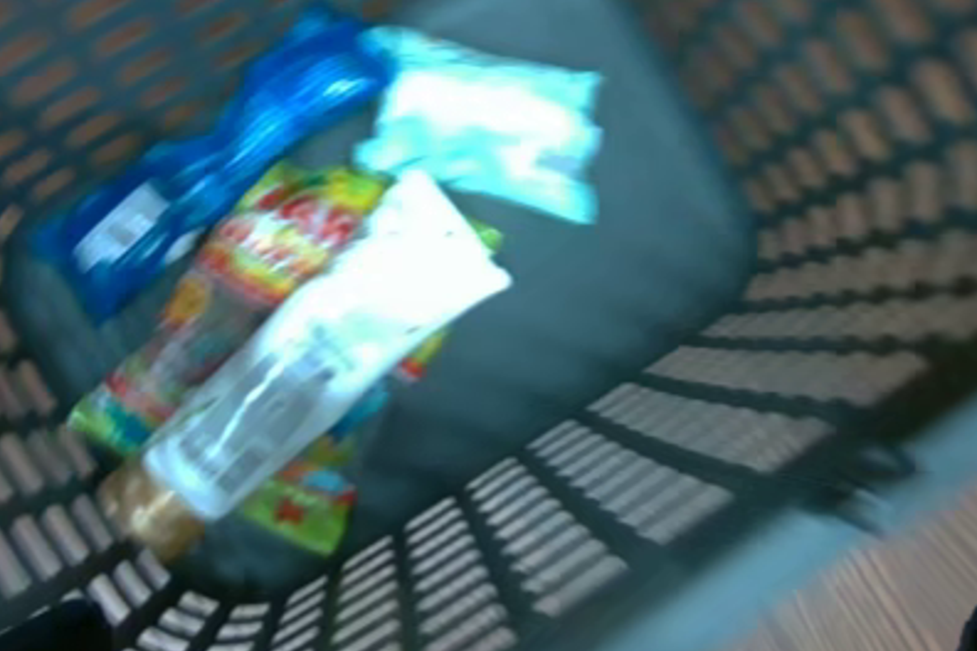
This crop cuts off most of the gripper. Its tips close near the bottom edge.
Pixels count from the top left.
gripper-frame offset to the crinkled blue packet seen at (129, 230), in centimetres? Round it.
19 cm to the left, 4 cm down, 30 cm forward

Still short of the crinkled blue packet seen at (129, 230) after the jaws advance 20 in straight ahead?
no

